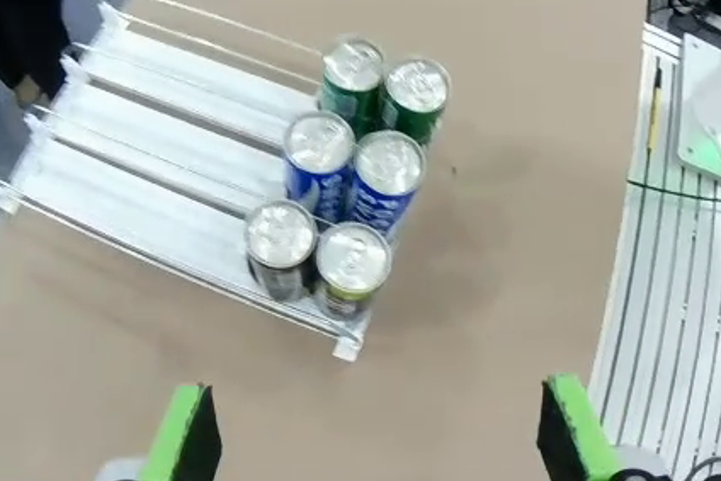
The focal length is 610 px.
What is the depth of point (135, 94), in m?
0.595
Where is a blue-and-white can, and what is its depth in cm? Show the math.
Position in the image: (318, 143)
Opposite edges: (286, 168), (349, 168)
Size in the image = 349 - 286 = 63 px
Actual size ~ 4.6 cm
Distance = focal length * actual size / size in the image = 610 * 4.6 / 63 = 44.5 cm
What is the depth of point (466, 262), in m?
0.579
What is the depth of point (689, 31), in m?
1.927
